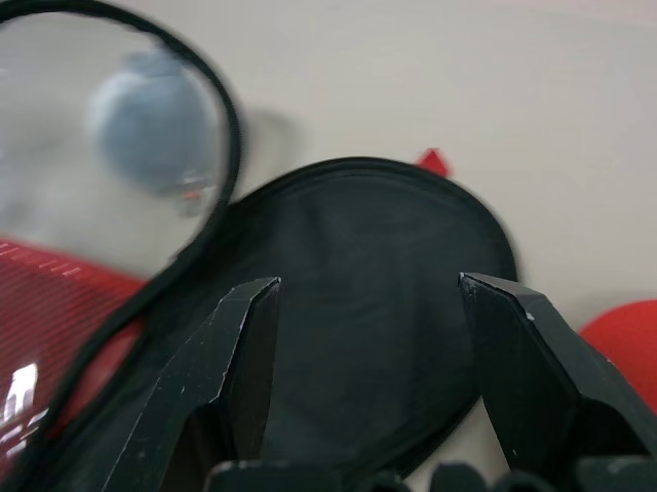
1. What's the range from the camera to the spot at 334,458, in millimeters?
Maybe 167 mm.
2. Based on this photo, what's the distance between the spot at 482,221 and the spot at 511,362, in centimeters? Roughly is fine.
That's roughly 16 cm.
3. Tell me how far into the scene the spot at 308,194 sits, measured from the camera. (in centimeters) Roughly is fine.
Depth: 25 cm.
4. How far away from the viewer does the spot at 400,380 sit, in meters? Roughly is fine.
Approximately 0.18 m.
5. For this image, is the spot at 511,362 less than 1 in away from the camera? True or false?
False
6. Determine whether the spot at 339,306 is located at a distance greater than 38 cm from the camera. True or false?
False
